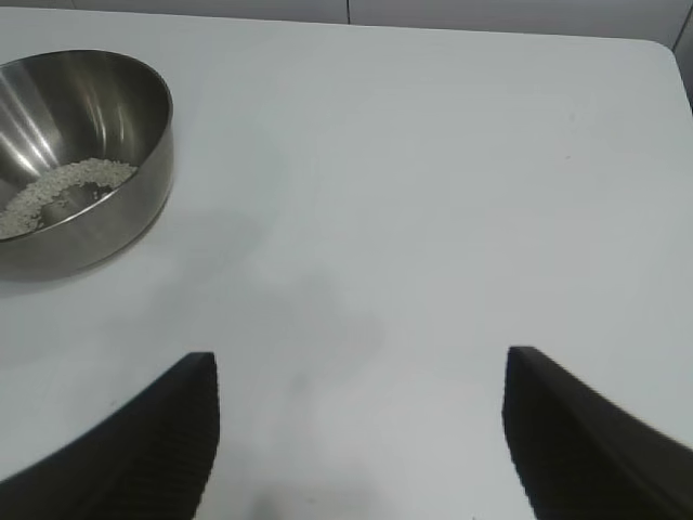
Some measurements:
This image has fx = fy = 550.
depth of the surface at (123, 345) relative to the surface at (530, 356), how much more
about 24.5 cm
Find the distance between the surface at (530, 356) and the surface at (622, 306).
about 30.8 cm
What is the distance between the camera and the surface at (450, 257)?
about 40.9 cm
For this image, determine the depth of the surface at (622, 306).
about 38.0 cm
